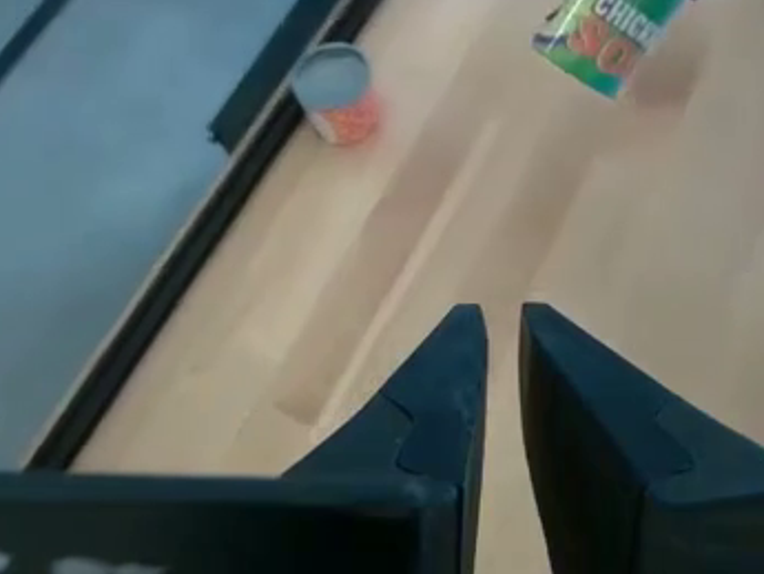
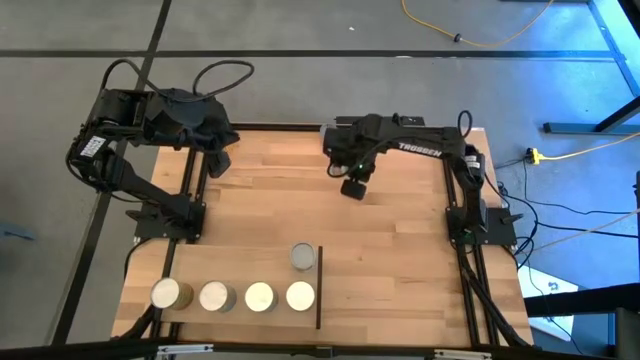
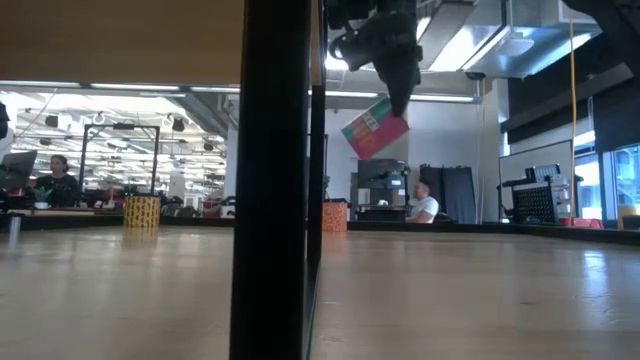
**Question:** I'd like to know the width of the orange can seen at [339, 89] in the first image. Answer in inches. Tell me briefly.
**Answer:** The orange can seen at [339, 89] in the first image: about 2.4 in.

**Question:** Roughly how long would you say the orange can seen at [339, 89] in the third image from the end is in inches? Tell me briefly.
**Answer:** That's around 3.4 in.

